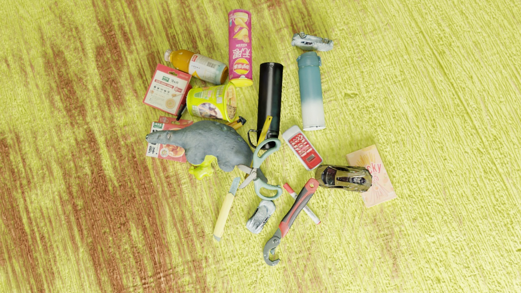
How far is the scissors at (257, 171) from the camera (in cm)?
101.9
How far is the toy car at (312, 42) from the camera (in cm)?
107.1
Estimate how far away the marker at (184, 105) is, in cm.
109.9
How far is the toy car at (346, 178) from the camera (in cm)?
101.7
